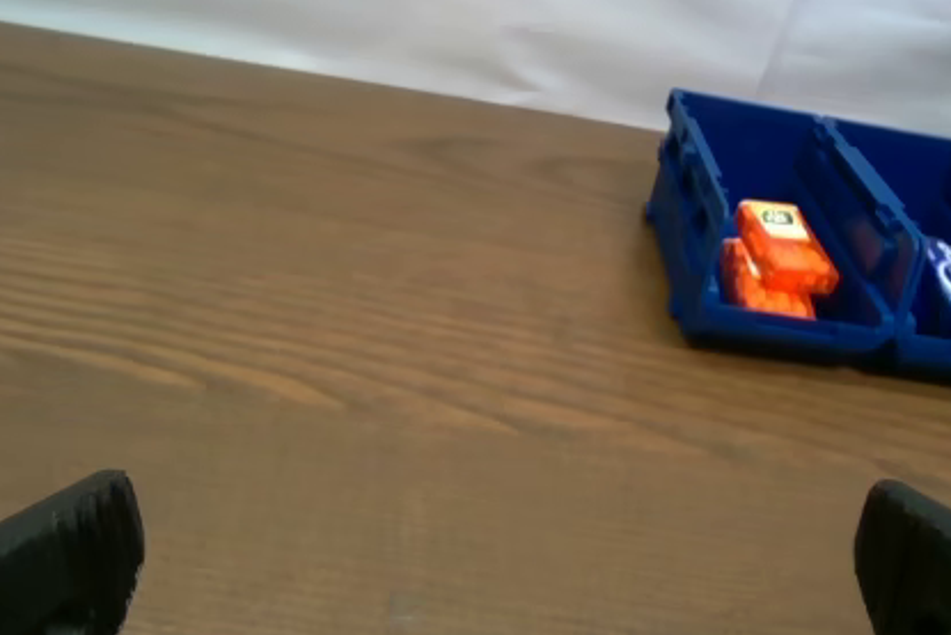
<question>In this image, how far are the gripper's fingertips from the orange candies near (x=777, y=260)? Use mm. Say it as you would aloud.</question>
<answer>Three hundred twenty-eight millimetres</answer>
<question>Is 400 millimetres more than the distance from the fingertips to the tray near (x=752, y=317)? Yes or no?</question>
<answer>Yes</answer>
